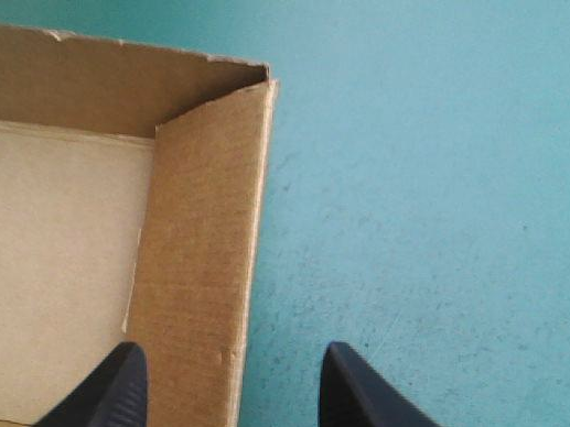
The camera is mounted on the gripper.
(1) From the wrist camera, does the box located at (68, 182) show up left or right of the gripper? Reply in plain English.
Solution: In the photo, the box located at (68, 182) is found to the left of the gripper.
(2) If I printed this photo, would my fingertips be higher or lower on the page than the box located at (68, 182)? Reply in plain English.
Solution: In the photo, the fingertips appear lower than the box located at (68, 182).
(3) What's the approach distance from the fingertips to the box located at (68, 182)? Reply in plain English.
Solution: The approach depth from the fingertips to the box located at (68, 182) is about 9.0 inches.
